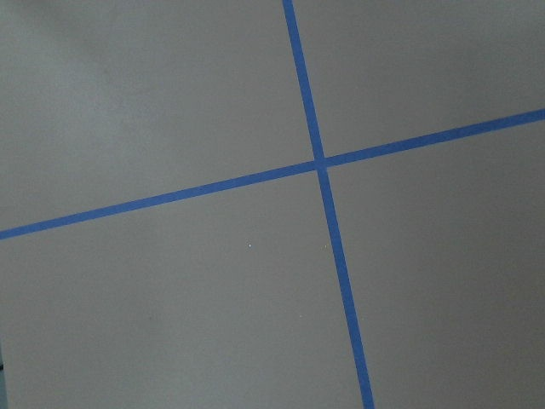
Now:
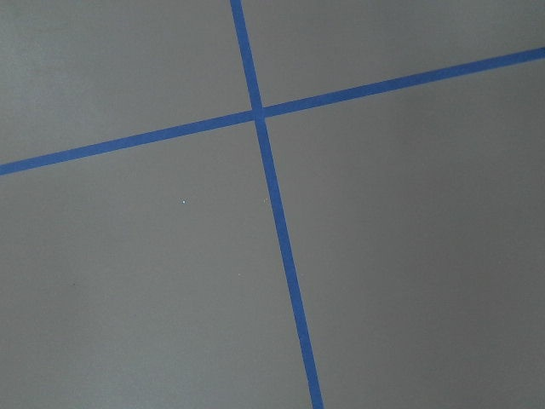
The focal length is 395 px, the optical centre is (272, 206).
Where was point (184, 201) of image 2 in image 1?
[250, 245]
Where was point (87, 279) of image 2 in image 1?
[162, 315]
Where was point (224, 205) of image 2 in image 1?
[287, 250]
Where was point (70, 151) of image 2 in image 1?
[151, 198]
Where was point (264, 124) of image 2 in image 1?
[326, 173]
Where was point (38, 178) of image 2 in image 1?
[123, 222]
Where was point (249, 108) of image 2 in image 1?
[312, 159]
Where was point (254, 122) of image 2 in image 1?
[316, 171]
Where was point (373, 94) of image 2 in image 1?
[434, 143]
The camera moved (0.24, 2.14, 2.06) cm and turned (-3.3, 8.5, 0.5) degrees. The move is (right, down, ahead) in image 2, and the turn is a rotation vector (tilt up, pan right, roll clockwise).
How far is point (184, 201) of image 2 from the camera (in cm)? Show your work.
Same point in image 1: (250, 245)
Lens distortion: small
With the camera's turn undone = (250, 245) rotated by (3.3, -8.5, -0.5) degrees = (191, 223)
Shift in y = 223 - 201 = 22 px
Pixels from centre = 223 - 206 = 17 px
Depth = (focal length × move down - pixels from centre × move ahead) / shift = (395 × 2.14 - 17 × 2.06) / 22 = (845.3 - 35.02) / 22 = 810.28 / 22 = 36.8 cm
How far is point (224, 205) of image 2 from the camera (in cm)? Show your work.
Same point in image 1: (287, 250)
Lens distortion: small
With the camera's turn undone = (287, 250) rotated by (3.3, -8.5, -0.5) degrees = (229, 227)
Shift in y = 227 - 205 = 22 px
Pixels from centre = 227 - 206 = 21 px
Depth = (focal length × move down - pixels from centre × move ahead) / shift = (395 × 2.14 - 21 × 2.06) / 22 = (845.3 - 43.26) / 22 = 802.04 / 22 = 36.5 cm
